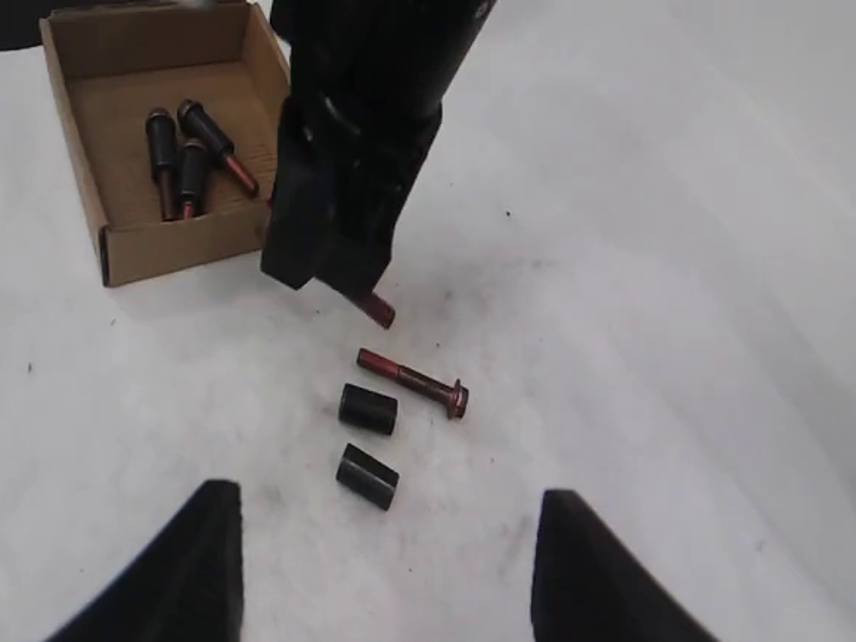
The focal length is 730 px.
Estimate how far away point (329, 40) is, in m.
0.23
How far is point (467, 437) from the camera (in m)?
0.38
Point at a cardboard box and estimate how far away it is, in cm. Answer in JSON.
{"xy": [129, 59], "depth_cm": 45.4}
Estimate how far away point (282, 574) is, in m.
0.32
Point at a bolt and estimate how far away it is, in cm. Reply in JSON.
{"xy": [453, 397], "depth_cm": 38.0}
